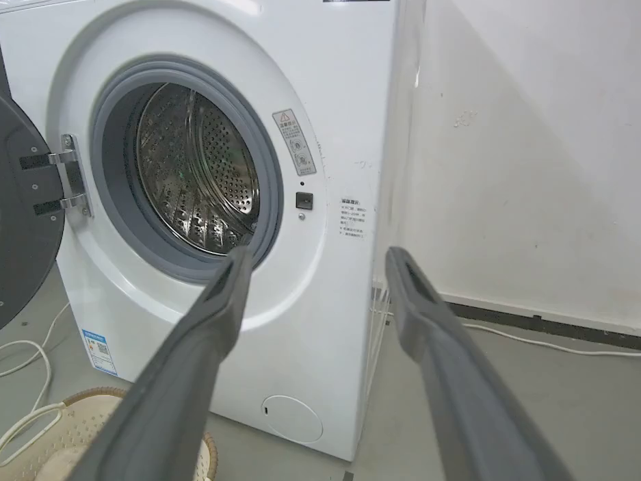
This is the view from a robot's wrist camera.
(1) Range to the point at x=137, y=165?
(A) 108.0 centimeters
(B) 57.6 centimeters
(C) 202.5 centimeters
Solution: B
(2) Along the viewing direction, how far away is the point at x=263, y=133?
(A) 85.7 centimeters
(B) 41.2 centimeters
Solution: B
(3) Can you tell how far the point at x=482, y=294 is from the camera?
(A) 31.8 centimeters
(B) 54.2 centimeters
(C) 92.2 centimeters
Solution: C
